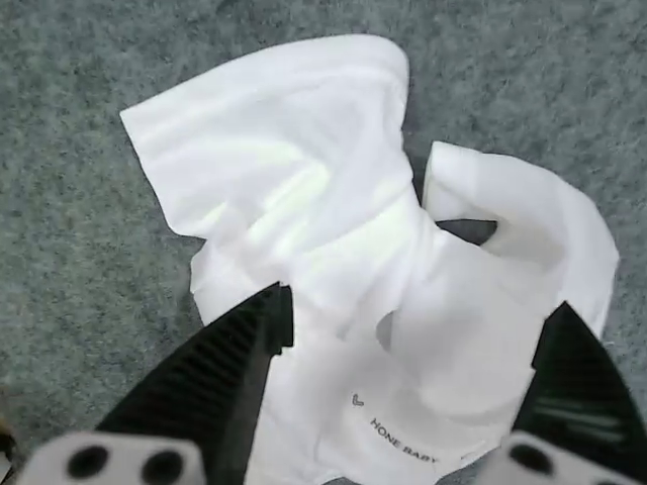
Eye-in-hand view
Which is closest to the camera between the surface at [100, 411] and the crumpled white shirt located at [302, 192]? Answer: The crumpled white shirt located at [302, 192]
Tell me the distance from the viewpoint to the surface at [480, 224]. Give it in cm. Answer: 19.3 cm
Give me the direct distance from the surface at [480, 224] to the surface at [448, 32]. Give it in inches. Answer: 3.0 in
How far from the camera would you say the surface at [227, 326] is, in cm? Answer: 11.0 cm
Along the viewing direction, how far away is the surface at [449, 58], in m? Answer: 0.168 m
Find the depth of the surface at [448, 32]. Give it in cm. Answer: 16.4 cm
